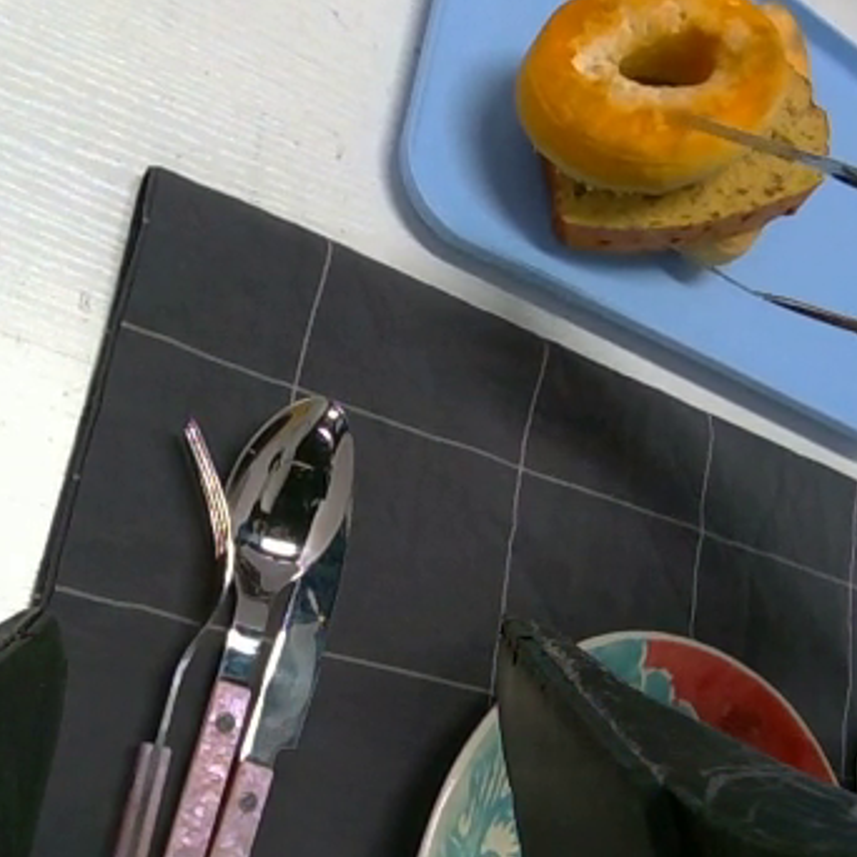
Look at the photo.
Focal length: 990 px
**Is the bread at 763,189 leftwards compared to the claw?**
no

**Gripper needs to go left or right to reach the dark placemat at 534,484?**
Right!

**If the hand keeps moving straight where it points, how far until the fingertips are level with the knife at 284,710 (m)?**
About 0.073 metres, forward only.

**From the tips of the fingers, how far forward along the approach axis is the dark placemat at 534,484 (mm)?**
Roughly 173 millimetres ahead of the tips.

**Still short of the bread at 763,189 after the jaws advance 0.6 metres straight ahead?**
no

